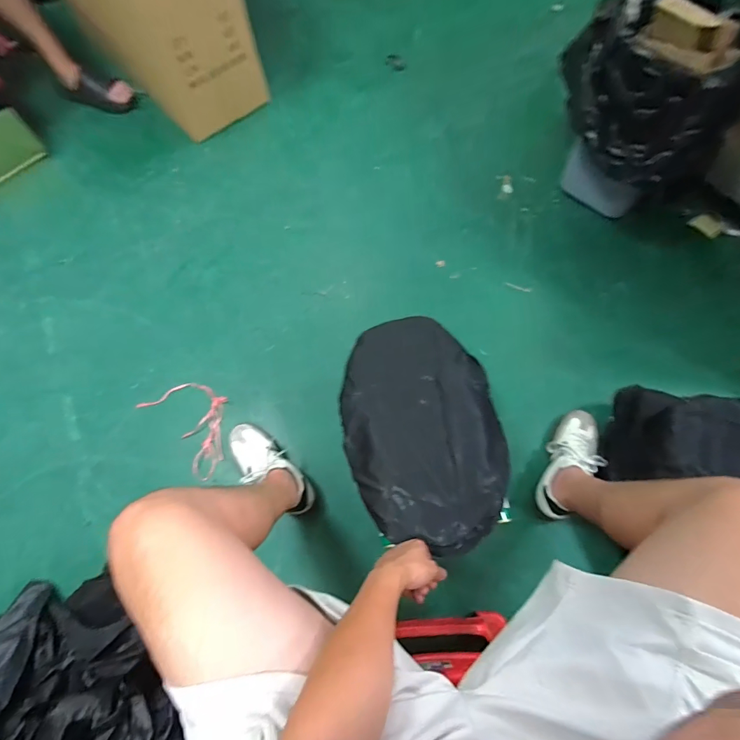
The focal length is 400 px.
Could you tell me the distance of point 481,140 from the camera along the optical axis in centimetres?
136.0

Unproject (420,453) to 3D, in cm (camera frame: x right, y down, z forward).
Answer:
(9.1, 15.7, 72.2)

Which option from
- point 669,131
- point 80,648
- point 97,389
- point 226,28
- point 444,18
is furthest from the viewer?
point 444,18

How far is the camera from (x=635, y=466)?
79.1cm

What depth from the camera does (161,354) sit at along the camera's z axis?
110.1cm

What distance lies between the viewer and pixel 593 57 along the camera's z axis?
1000 mm

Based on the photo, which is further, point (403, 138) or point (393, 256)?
point (403, 138)

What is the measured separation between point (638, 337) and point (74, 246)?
1652mm

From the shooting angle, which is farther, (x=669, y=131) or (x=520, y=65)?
(x=520, y=65)

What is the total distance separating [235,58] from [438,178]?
69.4 cm

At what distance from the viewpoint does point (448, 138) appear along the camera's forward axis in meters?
1.379

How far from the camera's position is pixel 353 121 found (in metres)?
1.423

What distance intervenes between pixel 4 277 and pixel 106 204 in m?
0.366

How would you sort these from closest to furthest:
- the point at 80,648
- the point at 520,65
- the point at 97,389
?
the point at 80,648 → the point at 97,389 → the point at 520,65

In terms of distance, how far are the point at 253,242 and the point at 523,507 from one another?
3.450ft

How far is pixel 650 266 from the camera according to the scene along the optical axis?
1147mm

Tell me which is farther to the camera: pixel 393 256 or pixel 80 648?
pixel 393 256

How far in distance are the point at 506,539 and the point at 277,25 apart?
188.5cm

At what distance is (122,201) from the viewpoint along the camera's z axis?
4.343ft

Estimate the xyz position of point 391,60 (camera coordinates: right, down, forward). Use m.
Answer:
(0.078, -1.099, 1.570)

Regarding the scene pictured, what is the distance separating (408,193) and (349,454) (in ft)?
2.985

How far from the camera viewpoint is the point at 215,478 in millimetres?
945

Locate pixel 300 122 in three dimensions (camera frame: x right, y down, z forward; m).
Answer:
(-0.231, -0.802, 1.420)
